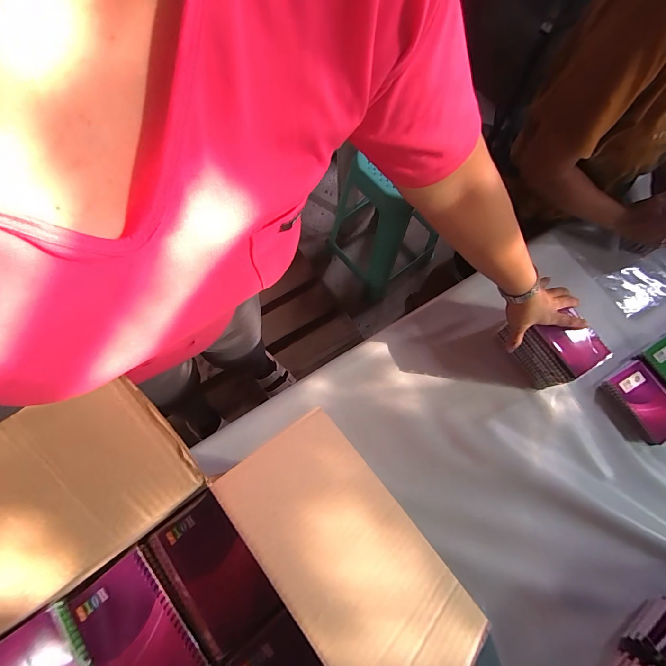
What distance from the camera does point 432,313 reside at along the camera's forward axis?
702mm

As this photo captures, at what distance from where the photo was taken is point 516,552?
1.804 ft

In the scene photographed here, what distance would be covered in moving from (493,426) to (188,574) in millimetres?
523

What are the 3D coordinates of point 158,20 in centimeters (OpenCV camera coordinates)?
(-7.8, -14.1, 15.2)

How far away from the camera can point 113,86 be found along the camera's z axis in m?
0.16

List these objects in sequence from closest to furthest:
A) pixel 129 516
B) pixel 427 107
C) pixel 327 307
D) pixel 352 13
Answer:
pixel 352 13 → pixel 427 107 → pixel 129 516 → pixel 327 307

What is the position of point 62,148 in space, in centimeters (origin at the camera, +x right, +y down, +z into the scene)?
(-12.6, -8.6, 15.7)

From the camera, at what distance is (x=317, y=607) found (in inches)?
11.47

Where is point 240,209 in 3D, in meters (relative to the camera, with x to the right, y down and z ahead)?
(-0.063, -0.084, 0.230)

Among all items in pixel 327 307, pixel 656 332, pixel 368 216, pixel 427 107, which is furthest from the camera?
pixel 368 216

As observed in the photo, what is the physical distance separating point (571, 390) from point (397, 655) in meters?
0.56

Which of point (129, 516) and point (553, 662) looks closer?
point (129, 516)

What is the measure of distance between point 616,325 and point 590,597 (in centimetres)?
48.4

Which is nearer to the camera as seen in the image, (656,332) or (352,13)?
(352,13)

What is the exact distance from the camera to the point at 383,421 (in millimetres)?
622

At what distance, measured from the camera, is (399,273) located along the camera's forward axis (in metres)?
1.56

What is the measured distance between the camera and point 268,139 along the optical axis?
21.8cm

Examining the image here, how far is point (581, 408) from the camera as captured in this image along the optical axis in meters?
0.64

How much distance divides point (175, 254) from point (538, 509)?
664mm

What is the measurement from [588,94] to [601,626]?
2.713 feet

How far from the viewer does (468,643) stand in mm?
316

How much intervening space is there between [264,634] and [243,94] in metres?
0.45

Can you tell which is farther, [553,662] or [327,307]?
[327,307]
